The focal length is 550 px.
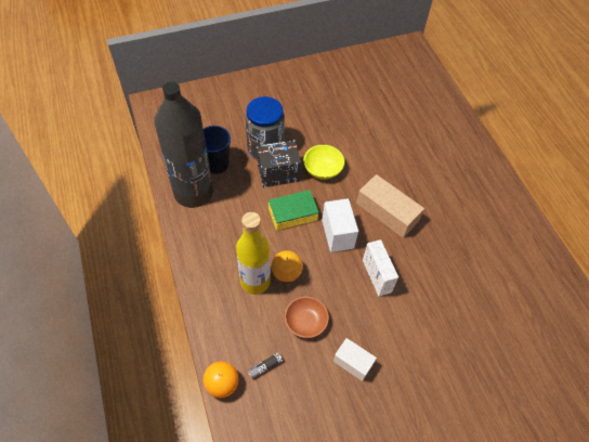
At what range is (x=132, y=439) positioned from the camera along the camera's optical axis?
1.50 metres

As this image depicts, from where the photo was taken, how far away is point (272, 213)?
45.92 inches

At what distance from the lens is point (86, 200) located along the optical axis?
1.92 meters

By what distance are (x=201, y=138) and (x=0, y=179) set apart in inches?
18.86

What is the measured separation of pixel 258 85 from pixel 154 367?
0.87 metres

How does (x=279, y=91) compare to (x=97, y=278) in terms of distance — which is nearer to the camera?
(x=279, y=91)

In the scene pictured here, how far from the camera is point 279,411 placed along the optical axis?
3.190 ft

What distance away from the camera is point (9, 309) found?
100.9cm

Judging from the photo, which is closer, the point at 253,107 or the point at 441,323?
the point at 441,323

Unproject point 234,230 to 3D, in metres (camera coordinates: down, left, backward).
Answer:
(0.020, 0.128, -1.169)

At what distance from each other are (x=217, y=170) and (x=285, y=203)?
182 mm

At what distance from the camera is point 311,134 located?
4.318 ft

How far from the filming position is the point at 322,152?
1.27m

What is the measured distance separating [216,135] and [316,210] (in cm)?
28.3

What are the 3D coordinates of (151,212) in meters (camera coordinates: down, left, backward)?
(-0.028, 0.500, -1.902)

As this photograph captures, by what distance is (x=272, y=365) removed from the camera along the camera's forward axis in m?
1.00

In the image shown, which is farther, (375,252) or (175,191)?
(175,191)
